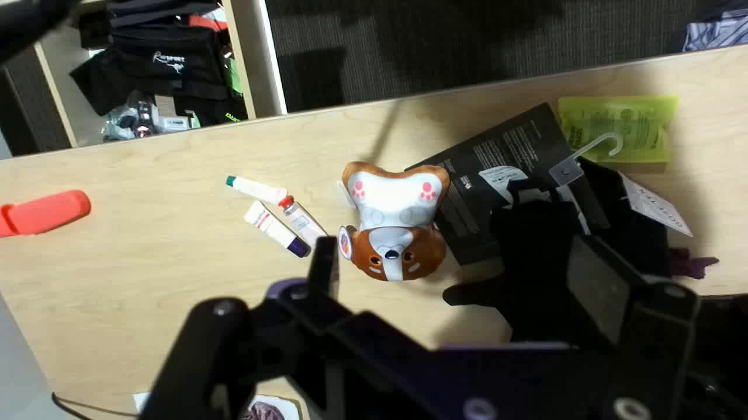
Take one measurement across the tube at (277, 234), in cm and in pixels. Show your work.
Physical span: about 8.4 cm
Opposite edges: (249, 208), (302, 256)
Span in the image = sqrt((302 - 249)^2 + (256 - 208)^2) = 72 px
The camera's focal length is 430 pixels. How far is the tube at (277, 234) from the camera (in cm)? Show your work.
Distance = focal length * physical span / span in the image = 430 * 8.4 / 72 = 50.2 cm
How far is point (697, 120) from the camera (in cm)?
38.4
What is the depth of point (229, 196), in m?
0.512
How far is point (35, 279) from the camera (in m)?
0.625
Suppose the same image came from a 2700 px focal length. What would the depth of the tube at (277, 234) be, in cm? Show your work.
Distance = focal length * physical span / span in the image = 2700 * 8.4 / 72 = 315.0 cm
